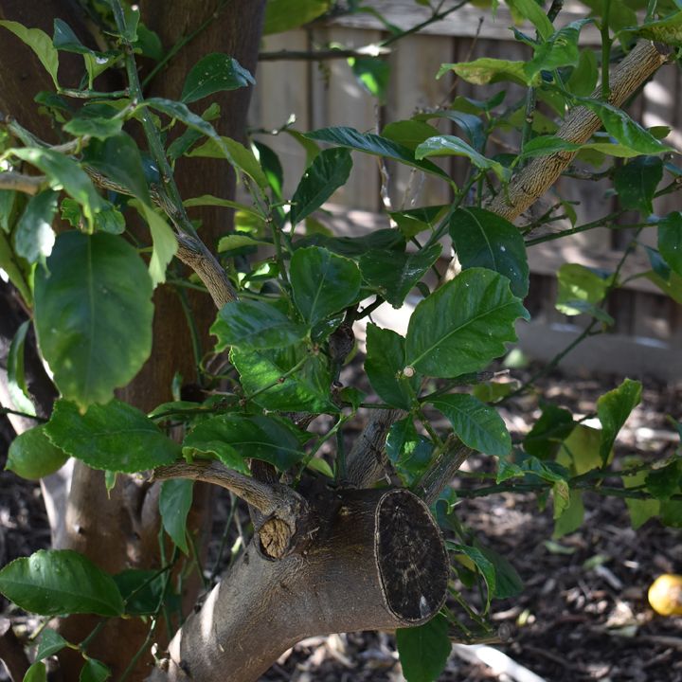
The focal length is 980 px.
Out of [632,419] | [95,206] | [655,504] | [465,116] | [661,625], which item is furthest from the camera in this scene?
[632,419]

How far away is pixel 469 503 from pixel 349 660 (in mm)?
768

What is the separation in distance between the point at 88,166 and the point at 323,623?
0.53m

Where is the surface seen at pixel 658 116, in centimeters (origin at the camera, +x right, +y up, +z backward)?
(104, 74, -320)

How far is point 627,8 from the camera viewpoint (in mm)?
1122

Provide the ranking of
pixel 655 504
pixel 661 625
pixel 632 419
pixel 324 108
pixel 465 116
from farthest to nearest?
pixel 324 108, pixel 632 419, pixel 661 625, pixel 655 504, pixel 465 116

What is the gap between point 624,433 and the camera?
10.0 ft

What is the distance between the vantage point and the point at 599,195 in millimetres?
3430

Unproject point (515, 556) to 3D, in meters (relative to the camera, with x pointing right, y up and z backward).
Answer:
(0.44, -0.55, -2.47)

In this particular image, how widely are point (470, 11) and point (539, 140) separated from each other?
2884mm

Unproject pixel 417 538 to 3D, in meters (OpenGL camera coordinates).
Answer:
(0.07, -0.18, -0.88)

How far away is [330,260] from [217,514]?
197 cm

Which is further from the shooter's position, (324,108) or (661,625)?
(324,108)

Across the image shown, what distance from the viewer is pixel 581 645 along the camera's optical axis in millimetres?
2137

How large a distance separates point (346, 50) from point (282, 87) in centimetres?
237

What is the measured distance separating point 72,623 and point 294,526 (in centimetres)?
77

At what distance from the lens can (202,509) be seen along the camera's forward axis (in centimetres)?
145

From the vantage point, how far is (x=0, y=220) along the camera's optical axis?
2.15 ft

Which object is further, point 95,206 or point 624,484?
point 624,484

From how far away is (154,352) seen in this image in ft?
4.43

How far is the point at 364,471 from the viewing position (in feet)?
3.43

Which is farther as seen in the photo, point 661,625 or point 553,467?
point 661,625

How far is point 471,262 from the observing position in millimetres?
870
